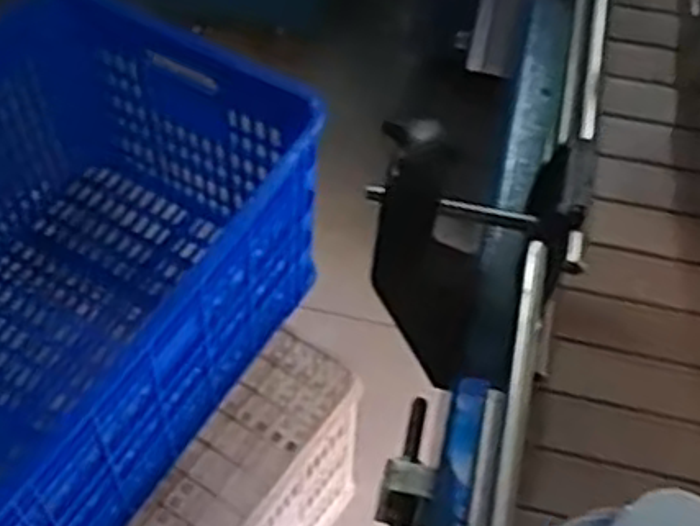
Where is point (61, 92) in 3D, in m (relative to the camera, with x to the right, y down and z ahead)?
(-0.390, -0.230, 1.292)

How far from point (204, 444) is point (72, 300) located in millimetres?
278

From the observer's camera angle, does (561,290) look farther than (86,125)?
No

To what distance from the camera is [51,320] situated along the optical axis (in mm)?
1228

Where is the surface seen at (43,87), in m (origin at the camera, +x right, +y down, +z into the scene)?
(-0.403, -0.229, 1.253)

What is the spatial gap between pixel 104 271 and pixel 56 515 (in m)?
0.45

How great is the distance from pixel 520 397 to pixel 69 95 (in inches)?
39.88

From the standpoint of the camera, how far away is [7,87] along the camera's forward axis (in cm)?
119.3

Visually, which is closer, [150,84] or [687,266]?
[687,266]

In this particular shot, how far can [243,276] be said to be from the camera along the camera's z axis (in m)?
1.05

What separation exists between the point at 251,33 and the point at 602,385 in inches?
62.00

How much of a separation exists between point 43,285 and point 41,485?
0.46 meters

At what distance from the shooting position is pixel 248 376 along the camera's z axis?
1185 mm

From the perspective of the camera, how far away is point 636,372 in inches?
22.89

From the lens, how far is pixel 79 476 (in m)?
0.90

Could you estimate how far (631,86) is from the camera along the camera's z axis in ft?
2.33

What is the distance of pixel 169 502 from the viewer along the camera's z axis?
1.10 meters

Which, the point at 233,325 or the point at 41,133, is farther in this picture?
the point at 41,133

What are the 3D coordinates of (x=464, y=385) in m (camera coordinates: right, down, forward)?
(0.067, 0.073, 0.570)

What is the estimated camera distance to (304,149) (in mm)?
1029

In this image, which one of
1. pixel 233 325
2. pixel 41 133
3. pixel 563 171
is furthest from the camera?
pixel 41 133

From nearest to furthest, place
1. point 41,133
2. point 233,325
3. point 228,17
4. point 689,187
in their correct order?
point 689,187, point 233,325, point 41,133, point 228,17

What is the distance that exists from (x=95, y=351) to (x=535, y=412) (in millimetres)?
780
